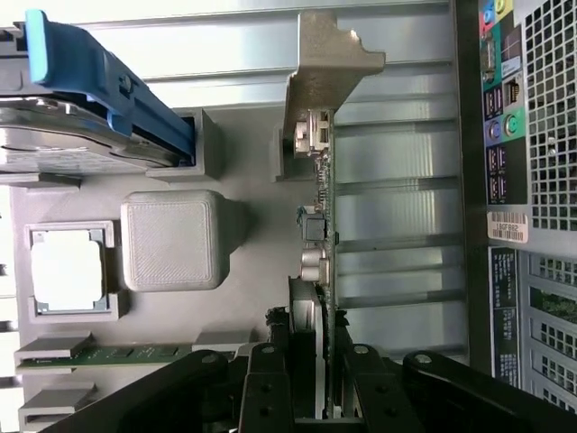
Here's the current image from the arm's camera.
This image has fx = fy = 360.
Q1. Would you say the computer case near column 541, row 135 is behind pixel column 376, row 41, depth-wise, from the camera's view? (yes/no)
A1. No

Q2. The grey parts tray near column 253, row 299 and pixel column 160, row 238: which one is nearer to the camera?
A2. pixel column 160, row 238

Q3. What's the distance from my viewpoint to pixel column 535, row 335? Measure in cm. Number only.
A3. 21.9

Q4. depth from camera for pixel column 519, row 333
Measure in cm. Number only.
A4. 23.3

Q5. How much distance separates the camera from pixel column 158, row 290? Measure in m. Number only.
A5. 0.101

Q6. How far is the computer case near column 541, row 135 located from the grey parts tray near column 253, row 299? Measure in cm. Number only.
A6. 19.1

